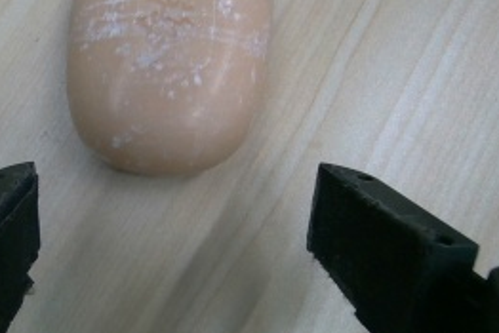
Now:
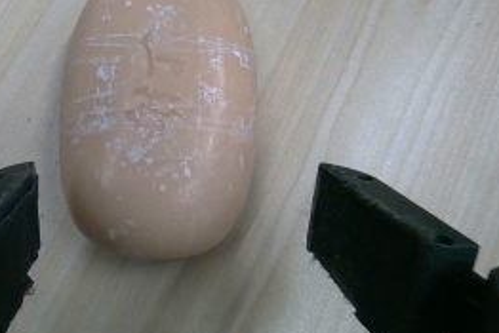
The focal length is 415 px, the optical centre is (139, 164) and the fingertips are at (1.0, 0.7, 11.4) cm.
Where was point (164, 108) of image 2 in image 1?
[177, 16]
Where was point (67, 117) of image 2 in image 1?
[77, 24]
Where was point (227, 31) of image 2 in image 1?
out of view
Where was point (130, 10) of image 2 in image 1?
out of view
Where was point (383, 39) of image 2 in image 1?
out of view
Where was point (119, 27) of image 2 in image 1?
out of view
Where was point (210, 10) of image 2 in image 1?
out of view
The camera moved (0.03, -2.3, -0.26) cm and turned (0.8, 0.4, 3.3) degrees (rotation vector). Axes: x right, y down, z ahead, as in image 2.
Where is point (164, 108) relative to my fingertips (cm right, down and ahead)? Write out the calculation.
In image 1: (177, 16)
Lens distortion: small
With the camera's turn undone = (177, 16) rotated by (-0.8, -0.4, -3.3) degrees = (166, 21)
Parallax in y = 21 - 108 = -87 px
Pixels from centre = 21 - 164 = -143 px
Depth = (focal length × move down - pixels from centre × move ahead) / parallax = (415 × (-2.3) - (-143) × (-0.26)) / (-87) = (-954.5 - 37.18) / (-87) = -991.68 / (-87) = 11.4 cm
Right of the camera = (x - centre x) × depth / focal length = (164 - 139) × 11.4 / 415 = 0.7 cm
Down from the camera = (y - centre y) × depth / focal length = (108 - 164) × 11.4 / 415 = -1.5 cm
Offset = (right, down, depth) - fingertips = (0.7, -1.5, 11.4) - (1.0, 0.7, 11.4) = (-0.3, -2.2, 0.0) cm
Would closing now pinch that exact spot? no
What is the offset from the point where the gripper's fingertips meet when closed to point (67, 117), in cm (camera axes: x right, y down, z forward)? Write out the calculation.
In image 1: (77, 24)
Lens distortion: small
With the camera's turn undone = (77, 24) rotated by (-0.8, -0.4, -3.3) degrees = (67, 34)
Parallax in y = 34 - 117 = -83 px
Pixels from centre = 34 - 164 = -130 px
Depth = (focal length × move down - pixels from centre × move ahead) / parallax = (415 × (-2.3) - (-130) × (-0.26)) / (-83) = (-954.5 - 33.8) / (-83) = -988.3 / (-83) = 11.9 cm
Right of the camera = (x - centre x) × depth / focal length = (67 - 139) × 11.9 / 415 = -2.1 cm
Down from the camera = (y - centre y) × depth / focal length = (117 - 164) × 11.9 / 415 = -1.3 cm
Offset = (right, down, depth) - fingertips = (-2.1, -1.3, 11.9) - (1.0, 0.7, 11.4) = (-3.1, -2.0, 0.5) cm
Would closing now pinch that exact spot? no
